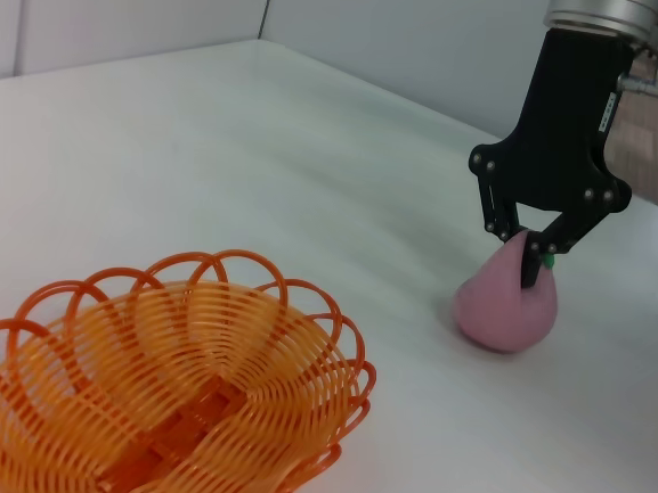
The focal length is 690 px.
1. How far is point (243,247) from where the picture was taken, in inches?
16.2 inches
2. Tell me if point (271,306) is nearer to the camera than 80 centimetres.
Yes
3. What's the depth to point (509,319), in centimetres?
37.0 centimetres
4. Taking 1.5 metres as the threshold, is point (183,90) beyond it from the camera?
No
